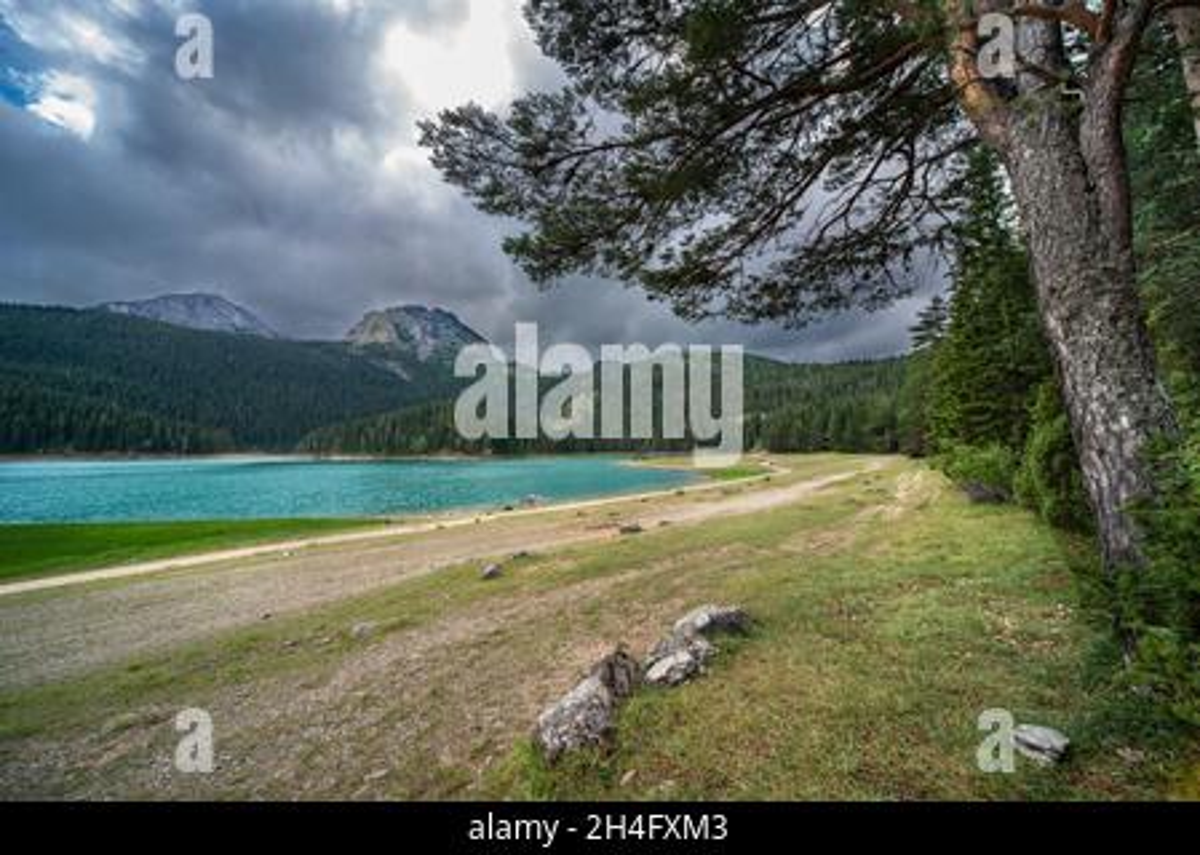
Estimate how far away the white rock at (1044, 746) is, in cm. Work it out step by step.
Endpoints: (1012, 730), (1068, 751)
True span: about 36.5 cm
Span in pixels = sqrt((1068 - 1012)^2 + (751 - 730)^2) = 60 px
Focal length: about 520 px
Distance = focal length * true span / span in pixels = 520 * 36.5 / 60 = 316.3 cm
